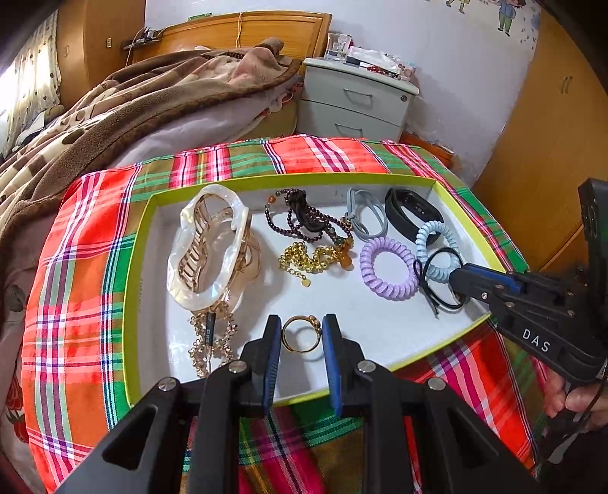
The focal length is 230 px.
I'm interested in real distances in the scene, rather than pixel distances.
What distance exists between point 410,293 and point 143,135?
1.556 feet

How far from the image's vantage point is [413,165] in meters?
0.28

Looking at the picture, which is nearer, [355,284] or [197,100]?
[355,284]

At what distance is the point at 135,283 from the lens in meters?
0.11

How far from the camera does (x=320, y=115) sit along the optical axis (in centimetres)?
73.0

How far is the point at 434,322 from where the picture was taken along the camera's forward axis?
14.9 cm

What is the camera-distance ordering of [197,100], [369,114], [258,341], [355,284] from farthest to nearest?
[369,114] > [197,100] > [355,284] > [258,341]

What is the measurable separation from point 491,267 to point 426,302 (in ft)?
0.28

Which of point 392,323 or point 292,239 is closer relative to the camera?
point 392,323

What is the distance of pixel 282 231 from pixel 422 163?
0.881 feet

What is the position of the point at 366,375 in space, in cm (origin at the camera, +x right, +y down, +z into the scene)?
(2.3, 4.0, 7.2)

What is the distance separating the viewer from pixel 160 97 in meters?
0.34

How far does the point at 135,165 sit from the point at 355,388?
0.30 meters

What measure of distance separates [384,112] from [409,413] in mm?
857

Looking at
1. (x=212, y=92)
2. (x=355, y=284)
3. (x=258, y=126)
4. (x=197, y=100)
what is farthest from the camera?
(x=258, y=126)

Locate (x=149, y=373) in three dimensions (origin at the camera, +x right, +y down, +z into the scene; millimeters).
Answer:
(-82, 61, 97)

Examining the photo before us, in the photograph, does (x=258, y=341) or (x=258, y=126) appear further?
(x=258, y=126)

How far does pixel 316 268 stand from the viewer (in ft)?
0.53

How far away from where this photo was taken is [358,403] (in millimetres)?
65

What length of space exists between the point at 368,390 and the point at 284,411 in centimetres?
6.3

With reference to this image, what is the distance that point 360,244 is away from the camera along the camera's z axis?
18.3 cm

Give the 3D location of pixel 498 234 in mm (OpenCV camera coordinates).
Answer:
(272, -37, 234)

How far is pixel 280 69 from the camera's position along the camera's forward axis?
58.8 centimetres
